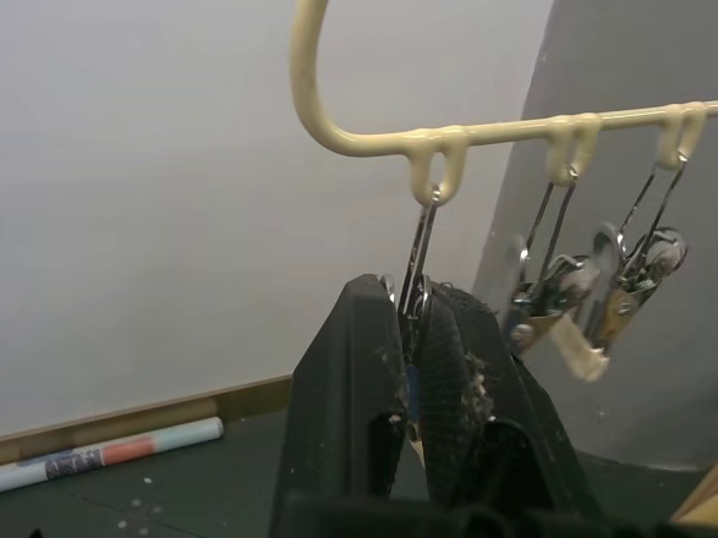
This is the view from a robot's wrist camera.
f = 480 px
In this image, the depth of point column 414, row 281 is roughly 3.9 in.
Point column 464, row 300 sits 3.4 in from the camera.
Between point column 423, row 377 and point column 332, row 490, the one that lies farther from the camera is point column 423, row 377.
